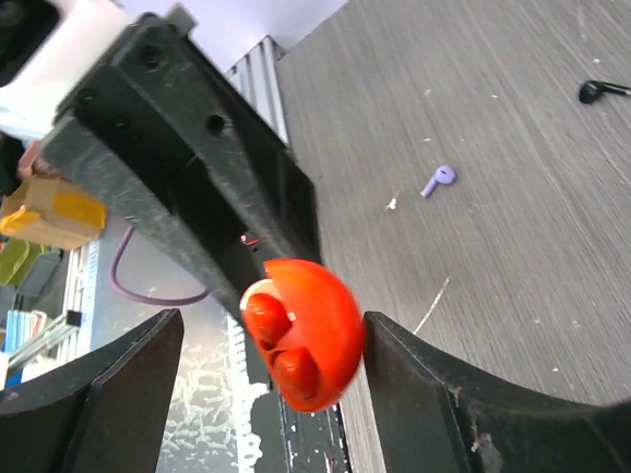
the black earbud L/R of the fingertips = right
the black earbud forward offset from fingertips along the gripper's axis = 0.220m
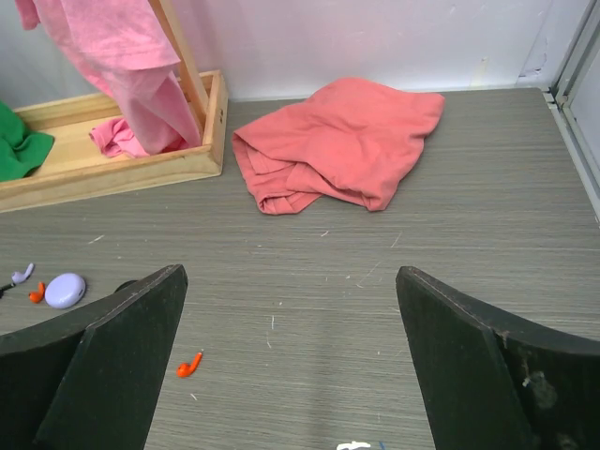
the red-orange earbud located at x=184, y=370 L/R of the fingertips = left
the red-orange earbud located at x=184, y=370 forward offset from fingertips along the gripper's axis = 0.055m
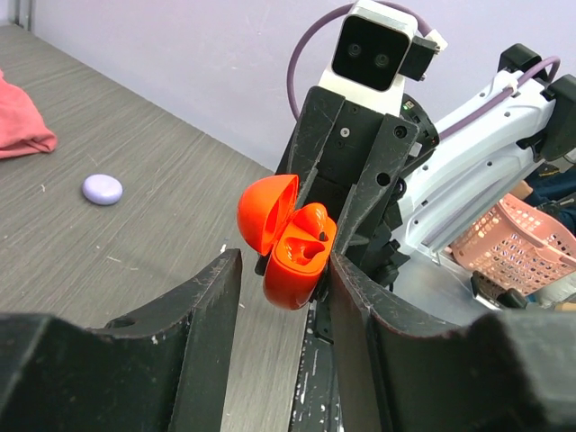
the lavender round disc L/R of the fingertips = left
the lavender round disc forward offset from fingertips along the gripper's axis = 0.244m
